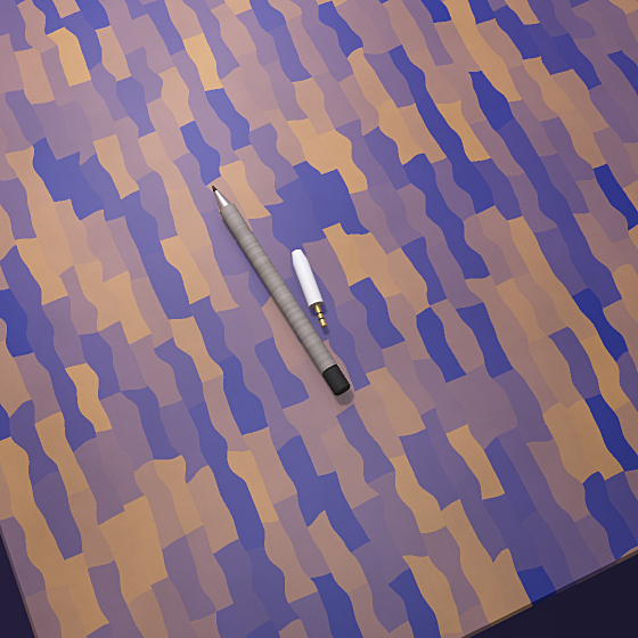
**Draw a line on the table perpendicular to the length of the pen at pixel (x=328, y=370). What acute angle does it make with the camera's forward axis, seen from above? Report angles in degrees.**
59°

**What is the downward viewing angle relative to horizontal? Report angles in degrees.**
71°

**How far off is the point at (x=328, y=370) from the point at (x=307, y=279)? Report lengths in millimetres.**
56mm

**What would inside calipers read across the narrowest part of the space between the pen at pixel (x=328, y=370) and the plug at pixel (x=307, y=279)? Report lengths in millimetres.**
4mm

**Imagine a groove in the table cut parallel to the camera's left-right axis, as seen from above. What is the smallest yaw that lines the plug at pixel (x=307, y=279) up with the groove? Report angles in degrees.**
71°

